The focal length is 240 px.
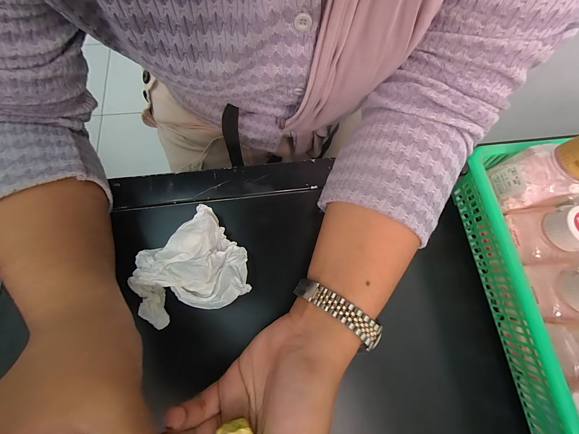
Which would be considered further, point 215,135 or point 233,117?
point 215,135

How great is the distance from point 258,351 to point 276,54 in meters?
0.211

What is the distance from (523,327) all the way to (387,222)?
0.127 metres

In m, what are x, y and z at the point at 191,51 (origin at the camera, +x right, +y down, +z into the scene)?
(-0.066, -0.111, 0.164)

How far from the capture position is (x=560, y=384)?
151 mm

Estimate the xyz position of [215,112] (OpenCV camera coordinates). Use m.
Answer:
(-0.097, -0.136, 0.317)

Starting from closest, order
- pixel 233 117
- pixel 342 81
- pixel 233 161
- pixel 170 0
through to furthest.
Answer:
1. pixel 170 0
2. pixel 342 81
3. pixel 233 117
4. pixel 233 161

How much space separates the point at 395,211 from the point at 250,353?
0.143 m

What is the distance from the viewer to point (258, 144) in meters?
0.340

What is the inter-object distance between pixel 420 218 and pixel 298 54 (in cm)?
14.4

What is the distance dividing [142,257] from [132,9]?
0.535 ft

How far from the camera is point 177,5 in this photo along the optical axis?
0.459 feet

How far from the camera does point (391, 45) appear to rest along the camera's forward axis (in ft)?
0.537

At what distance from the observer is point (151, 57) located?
0.168 metres

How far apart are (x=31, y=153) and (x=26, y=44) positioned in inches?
2.70

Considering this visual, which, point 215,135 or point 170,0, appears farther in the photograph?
point 215,135

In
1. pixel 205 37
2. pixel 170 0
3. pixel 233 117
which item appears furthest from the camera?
pixel 233 117

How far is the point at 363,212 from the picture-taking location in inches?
7.02

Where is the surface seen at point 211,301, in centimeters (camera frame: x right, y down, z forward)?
(-6.3, 6.8, 19.8)

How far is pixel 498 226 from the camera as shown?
0.180m

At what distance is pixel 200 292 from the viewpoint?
19.9cm

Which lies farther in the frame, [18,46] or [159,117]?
[159,117]

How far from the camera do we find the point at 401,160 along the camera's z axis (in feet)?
0.583
